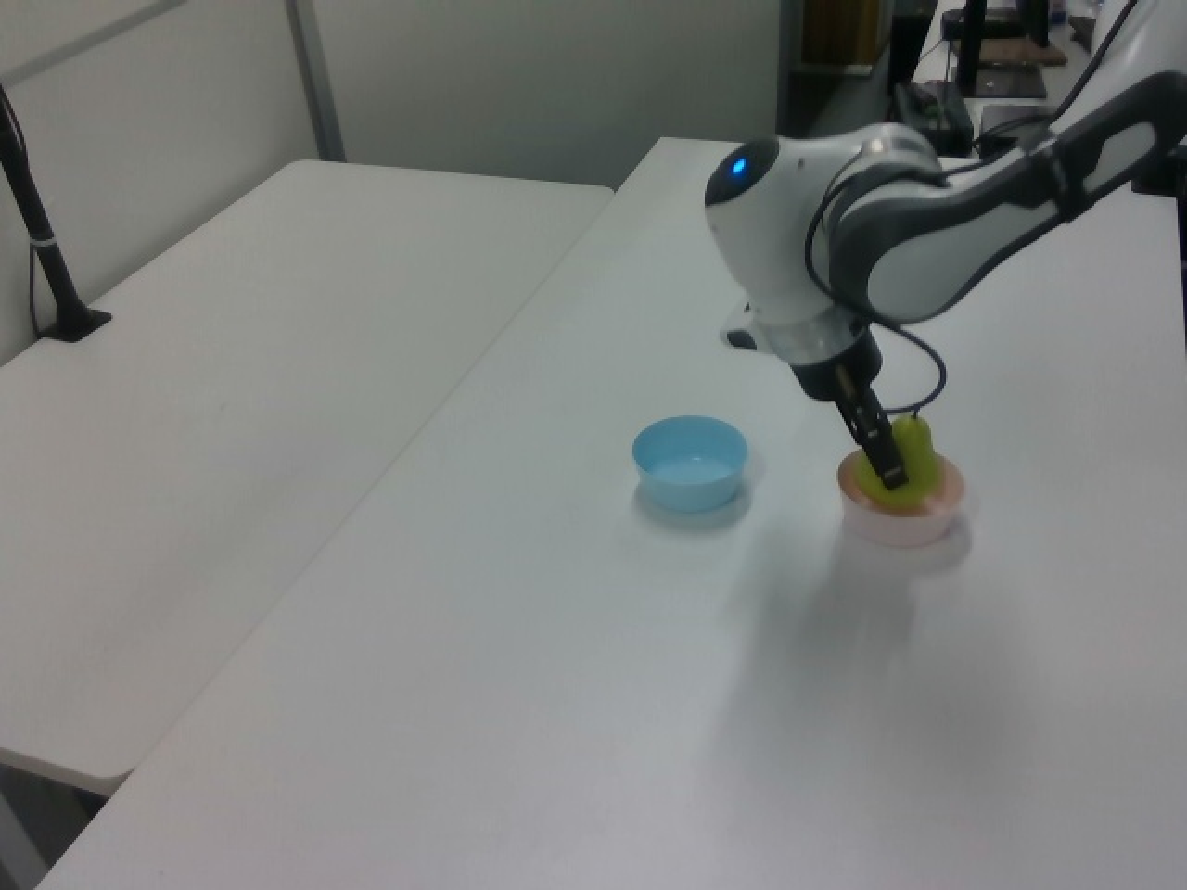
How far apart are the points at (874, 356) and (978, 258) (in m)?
0.19
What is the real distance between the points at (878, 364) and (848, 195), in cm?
19.4
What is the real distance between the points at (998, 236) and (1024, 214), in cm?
2.1
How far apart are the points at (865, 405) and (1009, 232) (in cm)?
23.6
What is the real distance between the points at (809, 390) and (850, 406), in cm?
3.8
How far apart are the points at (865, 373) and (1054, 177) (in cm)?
25.1
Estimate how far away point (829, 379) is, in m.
0.95
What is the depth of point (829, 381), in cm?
95.5
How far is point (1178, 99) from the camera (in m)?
0.73
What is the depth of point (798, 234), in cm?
85.9
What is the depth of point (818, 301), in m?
0.90
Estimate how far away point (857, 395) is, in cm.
96.6
